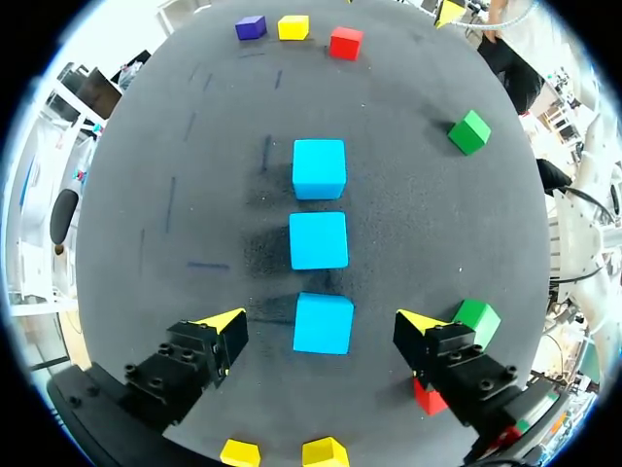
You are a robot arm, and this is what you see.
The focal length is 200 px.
To fit around the blue cubes, the fingers should spread three centimetres.
The blue cubes is at a depth of eleven centimetres.
